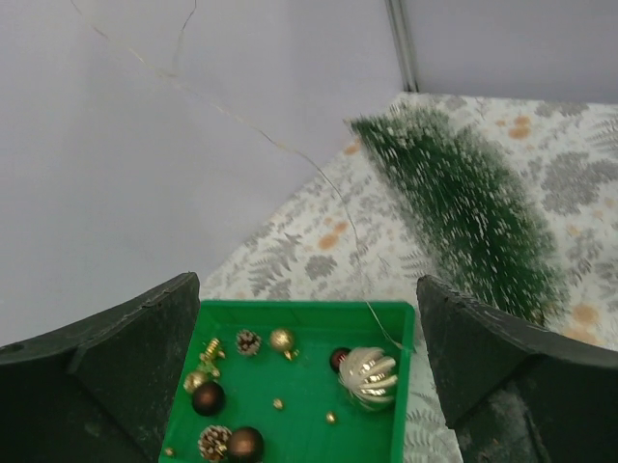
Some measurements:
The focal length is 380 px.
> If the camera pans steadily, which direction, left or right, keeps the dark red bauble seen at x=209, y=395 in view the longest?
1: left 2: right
1
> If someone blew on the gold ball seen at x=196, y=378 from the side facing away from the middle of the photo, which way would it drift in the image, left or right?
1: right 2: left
1
